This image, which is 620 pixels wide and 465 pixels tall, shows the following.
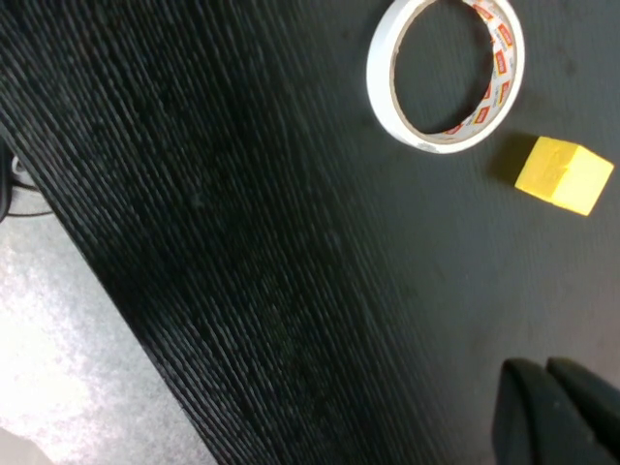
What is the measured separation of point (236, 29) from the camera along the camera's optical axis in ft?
1.007

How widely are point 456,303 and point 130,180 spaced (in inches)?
9.94

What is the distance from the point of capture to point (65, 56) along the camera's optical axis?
0.280 meters

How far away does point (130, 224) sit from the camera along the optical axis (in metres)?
0.318

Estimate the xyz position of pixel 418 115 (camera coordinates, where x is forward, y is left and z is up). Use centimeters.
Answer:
(37.9, -7.5, 8.0)

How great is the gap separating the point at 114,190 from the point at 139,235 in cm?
2.9

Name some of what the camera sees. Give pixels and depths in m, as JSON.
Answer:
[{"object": "yellow cube", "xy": [563, 173], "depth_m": 0.389}]

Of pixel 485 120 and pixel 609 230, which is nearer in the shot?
pixel 485 120

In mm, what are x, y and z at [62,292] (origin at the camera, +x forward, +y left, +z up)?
(983, 400, -88)

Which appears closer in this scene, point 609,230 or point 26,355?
point 609,230

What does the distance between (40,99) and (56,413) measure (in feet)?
3.023

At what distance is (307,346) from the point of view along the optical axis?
1.284 feet

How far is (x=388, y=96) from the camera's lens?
345 millimetres

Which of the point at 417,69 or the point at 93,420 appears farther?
the point at 93,420

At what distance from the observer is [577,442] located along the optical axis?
0.272 ft

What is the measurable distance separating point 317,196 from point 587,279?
259mm

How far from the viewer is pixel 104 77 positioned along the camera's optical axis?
0.289m

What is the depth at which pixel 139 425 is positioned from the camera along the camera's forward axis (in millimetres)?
1121
